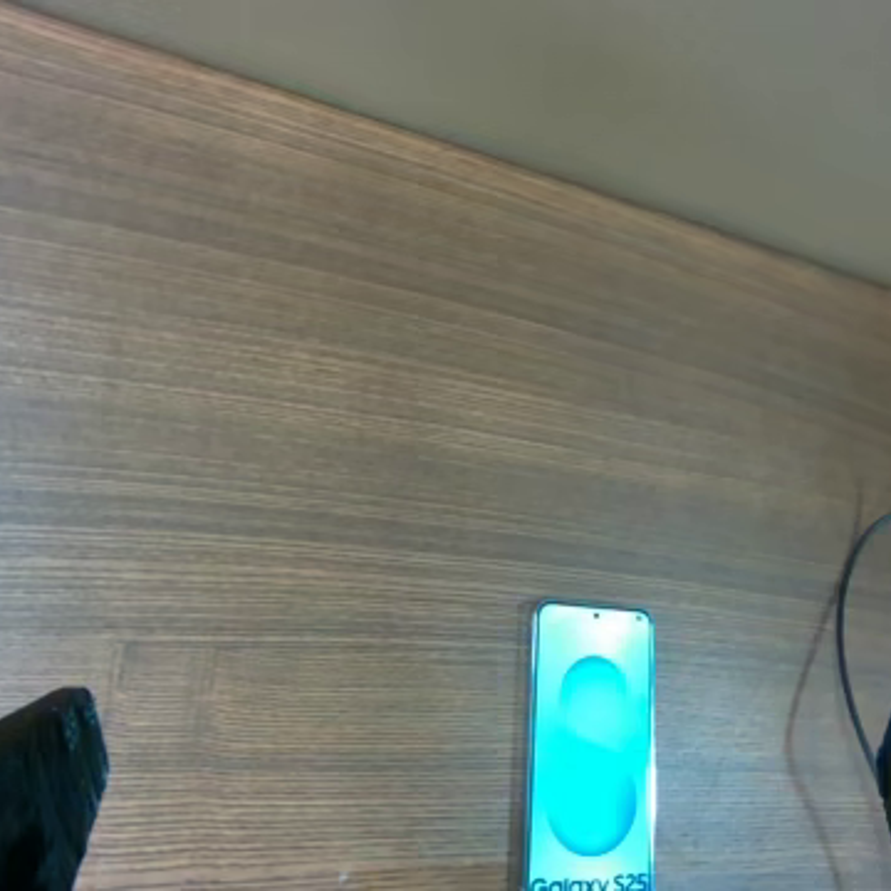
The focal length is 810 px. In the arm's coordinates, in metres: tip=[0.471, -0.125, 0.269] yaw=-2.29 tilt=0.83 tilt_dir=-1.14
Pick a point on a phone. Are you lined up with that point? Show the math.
Phone: at (592, 667)
Going straight down, the gripper lands at: (223, 694)
Offset right in the image ≈ 0.178 m
Offset up in the image ≈ 0.016 m
Image right, in the arm's axes = (cos(yaw), sin(yaw)) = (cos(-2.29), sin(-2.29)) = (-0.659, -0.752)
Image up, in the arm's axes = (-sin(yaw), cos(yaw)) = (0.752, -0.659)
Move = offset right × image right + offset up × image up = 0.178 × (-0.659, -0.752) + 0.016 × (0.752, -0.659) = (-0.105, -0.144) m
New position = tip + move = (0.471, -0.125) + (-0.105, -0.144) = (0.366, -0.269) m
Distance to move = √((-0.105)² + (-0.144)²) = 0.178 m
Lined up (within 0.02 m)? 0.178 ≥ 0.02, so no
